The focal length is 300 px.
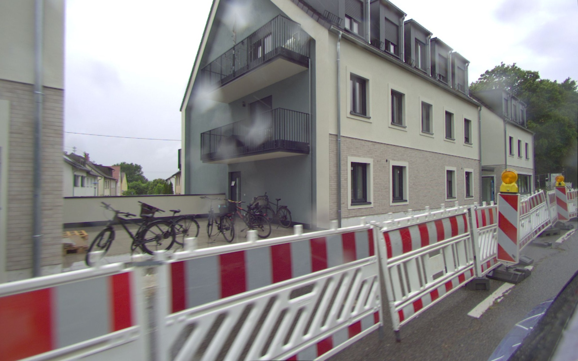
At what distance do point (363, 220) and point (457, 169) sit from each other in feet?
27.0

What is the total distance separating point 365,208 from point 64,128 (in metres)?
8.36

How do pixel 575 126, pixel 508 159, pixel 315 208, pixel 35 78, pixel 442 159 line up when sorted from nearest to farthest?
pixel 35 78 < pixel 315 208 < pixel 442 159 < pixel 508 159 < pixel 575 126

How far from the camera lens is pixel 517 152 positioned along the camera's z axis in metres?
23.0

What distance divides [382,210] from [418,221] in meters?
2.68

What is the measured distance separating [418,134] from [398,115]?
1351 millimetres

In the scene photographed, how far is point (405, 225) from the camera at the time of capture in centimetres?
1157

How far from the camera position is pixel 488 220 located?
184 inches

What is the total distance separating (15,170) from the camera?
4459 millimetres

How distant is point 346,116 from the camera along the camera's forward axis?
9.59m

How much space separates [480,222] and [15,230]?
700cm

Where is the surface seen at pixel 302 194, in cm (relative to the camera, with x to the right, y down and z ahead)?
(60, 59, 1052)

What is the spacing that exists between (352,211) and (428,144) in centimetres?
605

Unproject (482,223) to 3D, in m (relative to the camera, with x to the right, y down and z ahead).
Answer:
(3.04, 0.68, 4.60)

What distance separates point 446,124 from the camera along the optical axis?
1447cm

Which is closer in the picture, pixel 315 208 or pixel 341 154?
pixel 341 154

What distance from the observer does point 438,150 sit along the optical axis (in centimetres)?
1382

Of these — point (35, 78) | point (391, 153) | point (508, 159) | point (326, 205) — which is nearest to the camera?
point (35, 78)

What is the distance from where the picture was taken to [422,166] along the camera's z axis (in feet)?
41.8

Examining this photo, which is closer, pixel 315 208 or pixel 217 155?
pixel 315 208

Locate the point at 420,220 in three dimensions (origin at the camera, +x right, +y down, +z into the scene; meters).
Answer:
(5.68, 1.74, 12.56)

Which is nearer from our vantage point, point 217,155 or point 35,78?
point 35,78

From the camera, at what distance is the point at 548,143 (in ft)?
100
